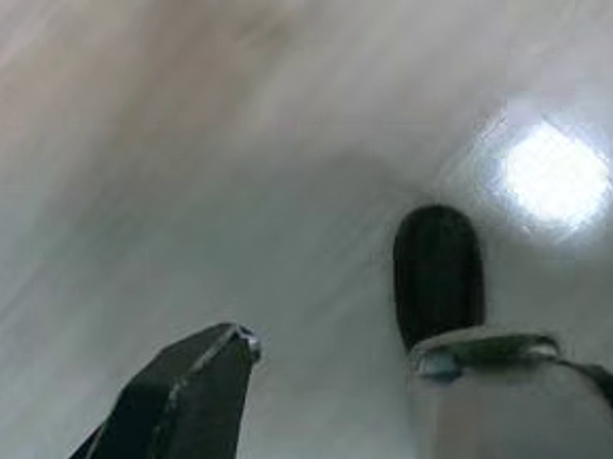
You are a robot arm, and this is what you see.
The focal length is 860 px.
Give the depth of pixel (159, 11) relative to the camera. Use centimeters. 63.4
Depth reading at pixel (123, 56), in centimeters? 63.8
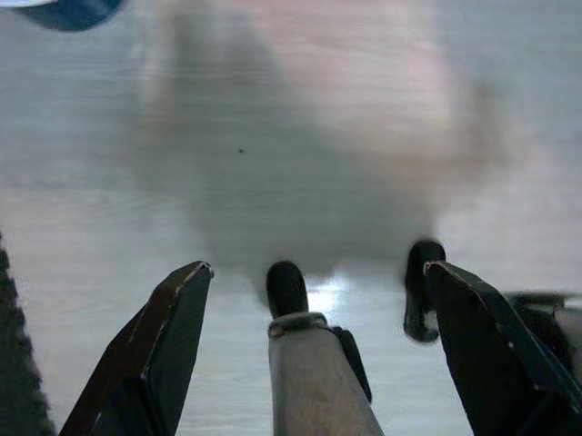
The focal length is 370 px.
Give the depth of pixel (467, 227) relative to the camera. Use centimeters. 62.2
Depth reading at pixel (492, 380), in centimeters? 7.5
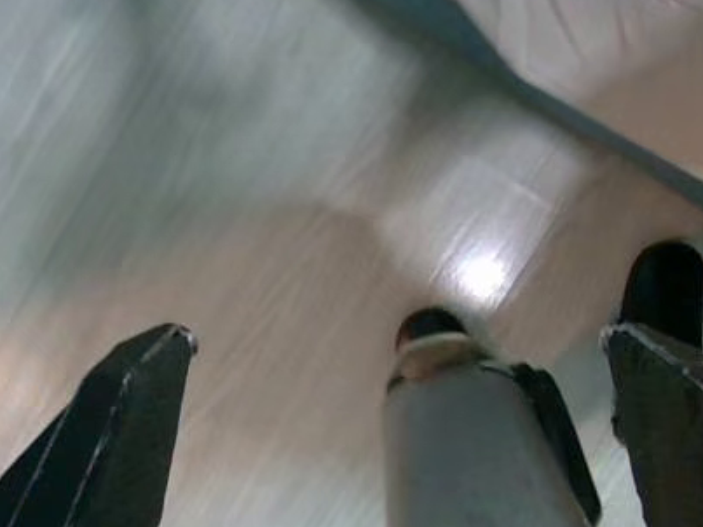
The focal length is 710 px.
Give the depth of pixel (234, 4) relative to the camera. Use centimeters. 60.7
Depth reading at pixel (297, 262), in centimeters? 61.2
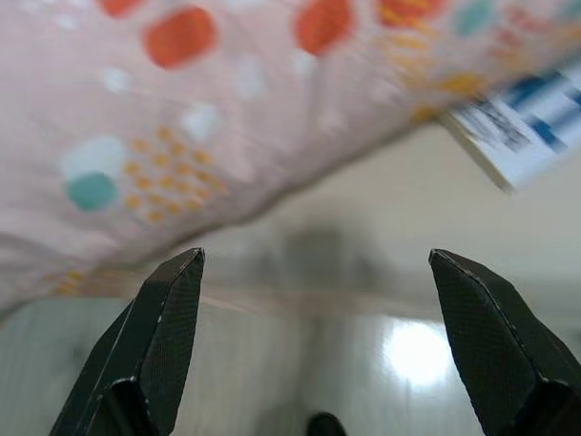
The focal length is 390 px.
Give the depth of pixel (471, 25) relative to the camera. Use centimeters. 20.6
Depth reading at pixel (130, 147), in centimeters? 20.2
